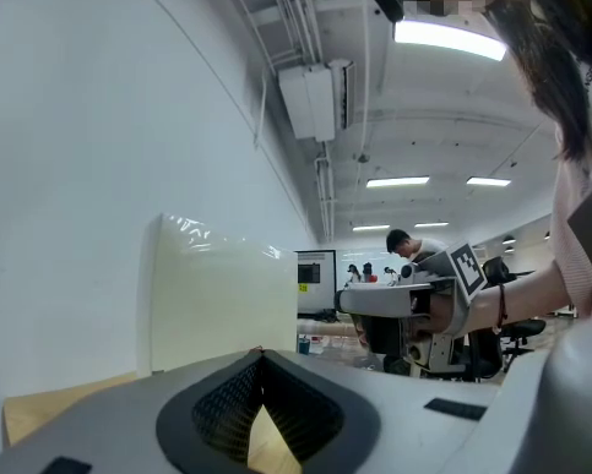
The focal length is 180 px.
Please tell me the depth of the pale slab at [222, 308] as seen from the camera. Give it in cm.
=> 17.0 cm from the camera.
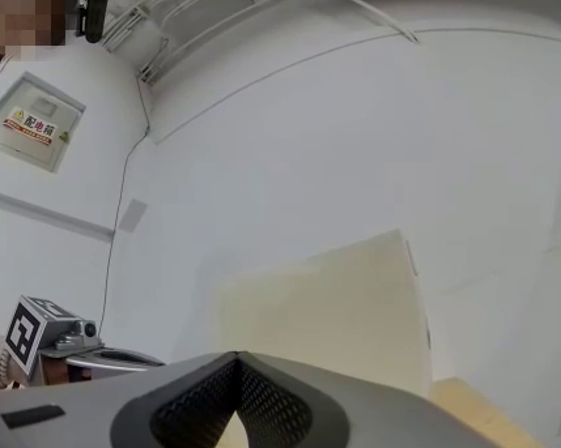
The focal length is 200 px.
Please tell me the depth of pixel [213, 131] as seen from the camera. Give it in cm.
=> 85.1 cm from the camera.
